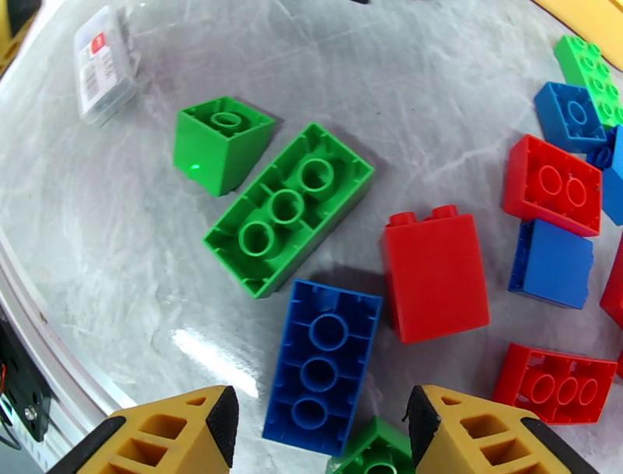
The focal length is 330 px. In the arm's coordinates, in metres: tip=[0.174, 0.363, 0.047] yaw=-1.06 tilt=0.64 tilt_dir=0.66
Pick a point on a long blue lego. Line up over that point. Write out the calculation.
Long blue lego: pixel (322, 366)
Where the gripper would land: (331, 385)
Error right in the image ~ -0.003 m
Error up in the image ~ 0.006 m
Image right, in the arm's axes = (cos(yaw), sin(yaw)) = (cos(-1.06), sin(-1.06)) = (0.489, -0.872)
Image up, in the arm's axes = (-sin(yaw), cos(yaw)) = (0.872, 0.489)
Move = error right * image right + error up * image up = -0.003 * (0.489, -0.872) + 0.006 * (0.872, 0.489) = (0.004, 0.006) m
Target = tip + move = (0.174, 0.363) + (0.004, 0.006) = (0.178, 0.369) m
Distance to move = sqrt(0.004**2 + 0.006**2) = 0.007 m
Lined up before the move (within 0.02 m)? 0.007 < 0.02, so yes
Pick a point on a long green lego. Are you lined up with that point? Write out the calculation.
Long green lego: pixel (284, 206)
Where the gripper would land: (331, 385)
Error right in the image ~ -0.017 m
Error up in the image ~ 0.067 m
Image right, in the arm's axes = (cos(yaw), sin(yaw)) = (cos(-1.06), sin(-1.06)) = (0.489, -0.872)
Image up, in the arm's axes = (-sin(yaw), cos(yaw)) = (0.872, 0.489)
Move = error right * image right + error up * image up = -0.017 * (0.489, -0.872) + 0.067 * (0.872, 0.489) = (0.050, 0.048) m
Target = tip + move = (0.174, 0.363) + (0.050, 0.048) = (0.224, 0.411) m
Distance to move = sqrt(0.050**2 + 0.048**2) = 0.069 m
Lined up (within 0.02 m)? 0.069 >= 0.02, so no
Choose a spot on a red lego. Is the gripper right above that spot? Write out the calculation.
Red lego: pixel (434, 273)
Where the gripper would land: (331, 385)
Error right in the image ~ 0.035 m
Error up in the image ~ 0.039 m
Image right, in the arm's axes = (cos(yaw), sin(yaw)) = (cos(-1.06), sin(-1.06)) = (0.489, -0.872)
Image up, in the arm's axes = (-sin(yaw), cos(yaw)) = (0.872, 0.489)
Move = error right * image right + error up * image up = 0.035 * (0.489, -0.872) + 0.039 * (0.872, 0.489) = (0.051, -0.011) m
Target = tip + move = (0.174, 0.363) + (0.051, -0.011) = (0.225, 0.352) m
Distance to move = sqrt(0.051**2 + (-0.011)**2) = 0.052 m
Lined up (within 0.02 m)? 0.052 >= 0.02, so no
